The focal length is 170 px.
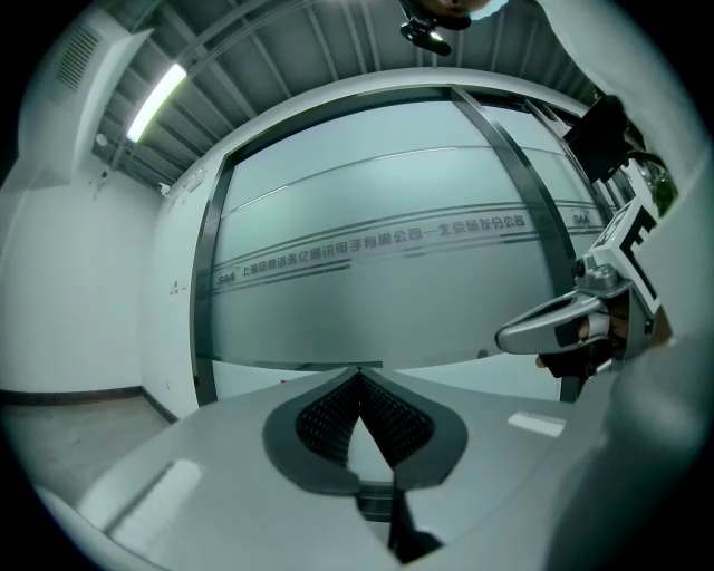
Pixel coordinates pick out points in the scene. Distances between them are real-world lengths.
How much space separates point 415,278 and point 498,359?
1.592ft

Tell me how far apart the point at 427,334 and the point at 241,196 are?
150.2 cm

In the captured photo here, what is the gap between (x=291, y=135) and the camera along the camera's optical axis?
1.05 meters

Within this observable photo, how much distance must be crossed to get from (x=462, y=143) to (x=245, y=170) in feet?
5.29

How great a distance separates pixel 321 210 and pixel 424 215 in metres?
0.51

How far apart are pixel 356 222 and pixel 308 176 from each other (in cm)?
48.1

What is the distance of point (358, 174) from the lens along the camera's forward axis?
2.657 feet

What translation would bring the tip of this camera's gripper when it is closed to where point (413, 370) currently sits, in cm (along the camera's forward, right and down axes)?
(49.5, 22.0, 28.9)

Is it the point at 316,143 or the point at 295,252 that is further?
the point at 316,143

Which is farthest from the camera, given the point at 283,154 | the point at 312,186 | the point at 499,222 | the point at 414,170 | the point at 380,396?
the point at 283,154

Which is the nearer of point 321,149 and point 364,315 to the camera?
point 364,315

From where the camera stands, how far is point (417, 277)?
0.66m

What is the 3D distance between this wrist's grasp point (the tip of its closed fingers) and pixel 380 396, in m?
0.03

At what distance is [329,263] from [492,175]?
3.133 feet

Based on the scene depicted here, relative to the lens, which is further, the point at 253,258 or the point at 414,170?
the point at 253,258

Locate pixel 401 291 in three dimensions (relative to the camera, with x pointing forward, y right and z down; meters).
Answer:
(0.668, 0.184, 0.029)

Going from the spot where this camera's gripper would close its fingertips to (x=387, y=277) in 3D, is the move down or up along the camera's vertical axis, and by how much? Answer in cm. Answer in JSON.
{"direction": "up", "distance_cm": 8.4}

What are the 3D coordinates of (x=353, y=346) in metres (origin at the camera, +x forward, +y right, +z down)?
(0.681, -0.011, 0.260)

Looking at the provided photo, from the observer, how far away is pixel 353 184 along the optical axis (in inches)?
31.75

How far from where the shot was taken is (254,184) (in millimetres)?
1031

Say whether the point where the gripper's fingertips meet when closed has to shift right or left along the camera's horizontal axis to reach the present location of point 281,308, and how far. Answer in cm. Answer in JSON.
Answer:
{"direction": "left", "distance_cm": 37.7}

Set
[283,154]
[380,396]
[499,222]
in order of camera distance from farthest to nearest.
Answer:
[283,154] → [499,222] → [380,396]

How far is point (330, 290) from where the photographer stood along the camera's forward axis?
0.74m

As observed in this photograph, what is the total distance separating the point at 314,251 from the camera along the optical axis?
2.610 feet

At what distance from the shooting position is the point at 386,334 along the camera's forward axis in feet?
2.15

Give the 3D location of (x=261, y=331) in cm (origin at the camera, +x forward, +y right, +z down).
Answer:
(80.6, -49.7, 25.1)

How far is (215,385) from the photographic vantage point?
33.09 inches
